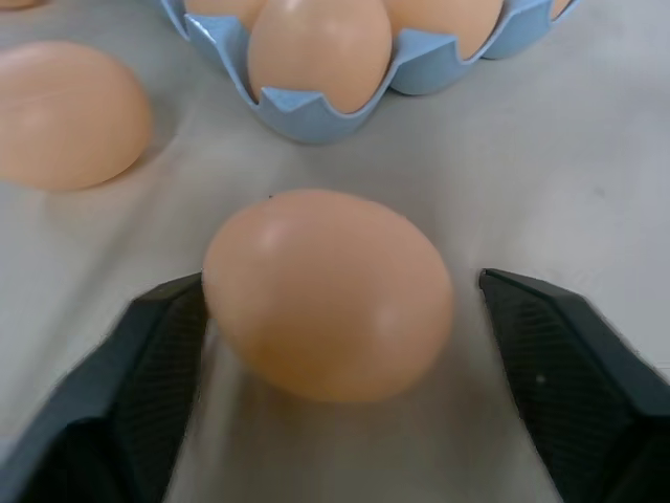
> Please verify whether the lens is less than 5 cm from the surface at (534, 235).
No.
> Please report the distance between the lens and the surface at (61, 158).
9.8 cm.
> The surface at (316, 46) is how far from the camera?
9.8 cm.
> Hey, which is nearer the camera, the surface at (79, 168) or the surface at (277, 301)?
The surface at (277, 301).
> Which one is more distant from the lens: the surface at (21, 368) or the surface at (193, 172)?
The surface at (193, 172).
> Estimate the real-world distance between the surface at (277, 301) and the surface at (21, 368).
6.6 cm.
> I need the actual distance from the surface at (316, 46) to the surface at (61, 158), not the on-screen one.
6.6 cm.
